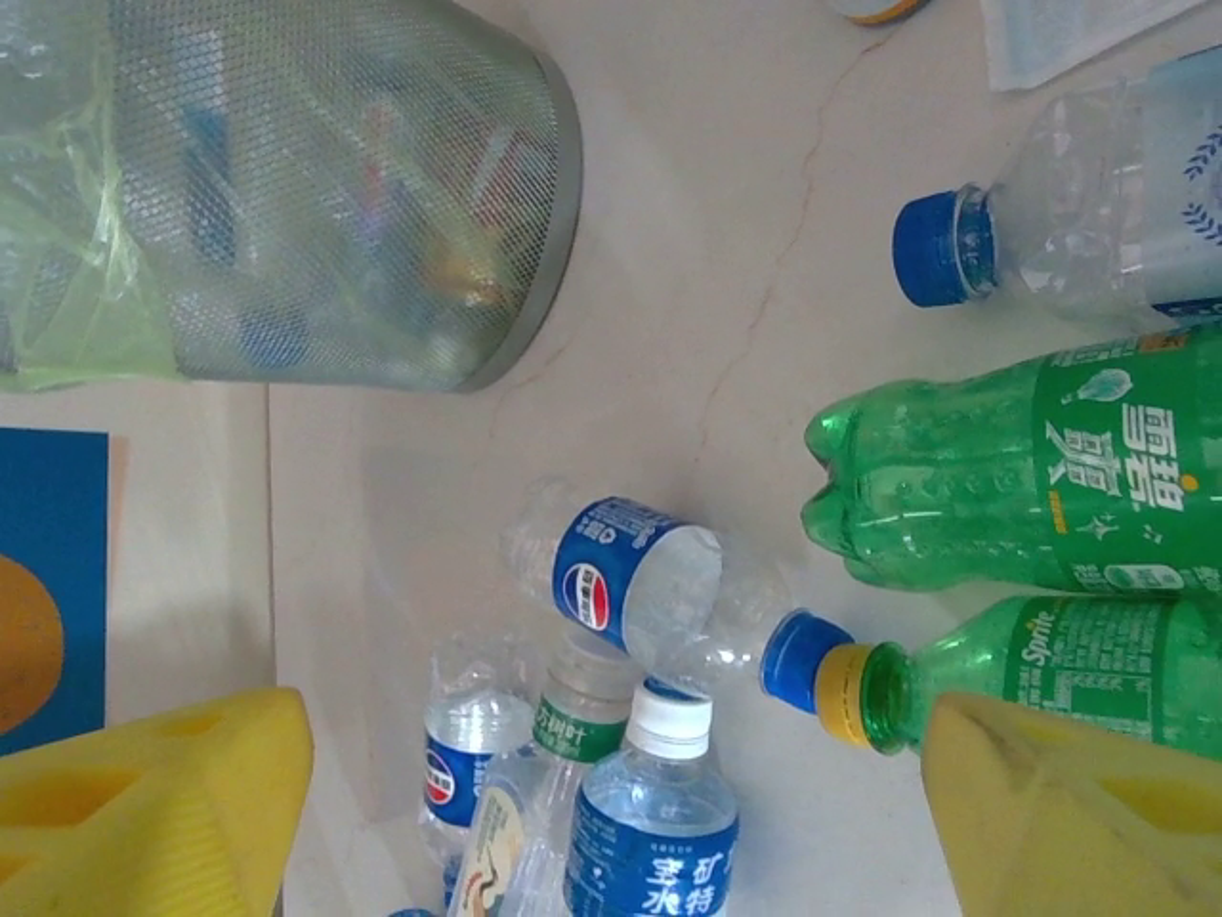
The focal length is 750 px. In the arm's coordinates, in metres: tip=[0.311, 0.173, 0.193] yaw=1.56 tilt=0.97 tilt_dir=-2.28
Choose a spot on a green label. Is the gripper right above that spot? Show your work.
Green label: pixel (1083, 660)
Going straight down, the gripper lands at: (1013, 634)
Error right in the image ≈ 0.016 m
Error up in the image ≈ -0.004 m
Image right, in the arm's axes = (cos(yaw), sin(yaw)) = (cos(1.56), sin(1.56)) = (0.011, 1.000)
Image up, in the arm's axes = (-sin(yaw), cos(yaw)) = (-1.000, 0.011)
Move = error right · image right + error up · image up = 0.016 · (0.011, 1.000) + (-0.004) · (-1.000, 0.011) = (0.004, 0.016) m
Target = tip + move = (0.311, 0.173) + (0.004, 0.016) = (0.315, 0.189) m
Distance to move = √(0.004² + 0.016²) = 0.016 m
Lined up (within 0.02 m)? 0.016 < 0.02, so yes
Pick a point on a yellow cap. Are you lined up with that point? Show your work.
Yellow cap: pixel (837, 679)
Going straight down, the gripper lands at: (1013, 634)
Error right in the image ≈ -0.053 m
Error up in the image ≈ -0.020 m
Image right, in the arm's axes = (cos(yaw), sin(yaw)) = (cos(1.56), sin(1.56)) = (0.011, 1.000)
Image up, in the arm's axes = (-sin(yaw), cos(yaw)) = (-1.000, 0.011)
Move = error right · image right + error up · image up = -0.053 · (0.011, 1.000) + (-0.020) · (-1.000, 0.011) = (0.019, -0.053) m
Target = tip + move = (0.311, 0.173) + (0.019, -0.053) = (0.330, 0.120) m
Distance to move = √(0.019² + (-0.053)²) = 0.056 m
Lined up (within 0.02 m)? 0.056 ≥ 0.02, so no
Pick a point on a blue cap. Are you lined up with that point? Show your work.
Blue cap: pixel (804, 639)
Going straight down, the gripper lands at: (1013, 634)
Error right in the image ≈ -0.070 m
Error up in the image ≈ -0.010 m
Image right, in the arm's axes = (cos(yaw), sin(yaw)) = (cos(1.56), sin(1.56)) = (0.011, 1.000)
Image up, in the arm's axes = (-sin(yaw), cos(yaw)) = (-1.000, 0.011)
Move = error right · image right + error up · image up = -0.070 · (0.011, 1.000) + (-0.010) · (-1.000, 0.011) = (0.009, -0.070) m
Target = tip + move = (0.311, 0.173) + (0.009, -0.070) = (0.320, 0.103) m
Distance to move = √(0.009² + (-0.070)²) = 0.071 m
Lined up (within 0.02 m)? 0.071 ≥ 0.02, so no
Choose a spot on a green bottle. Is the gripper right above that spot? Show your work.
Green bottle: pixel (1062, 469)
Going straight down, the gripper lands at: (1013, 634)
Error right in the image ≈ 0.016 m
Error up in the image ≈ 0.039 m
Image right, in the arm's axes = (cos(yaw), sin(yaw)) = (cos(1.56), sin(1.56)) = (0.011, 1.000)
Image up, in the arm's axes = (-sin(yaw), cos(yaw)) = (-1.000, 0.011)
Move = error right · image right + error up · image up = 0.016 · (0.011, 1.000) + 0.039 · (-1.000, 0.011) = (-0.039, 0.016) m
Target = tip + move = (0.311, 0.173) + (-0.039, 0.016) = (0.272, 0.189) m
Distance to move = √((-0.039)² + 0.016²) = 0.042 m
Lined up (within 0.02 m)? 0.042 ≥ 0.02, so no
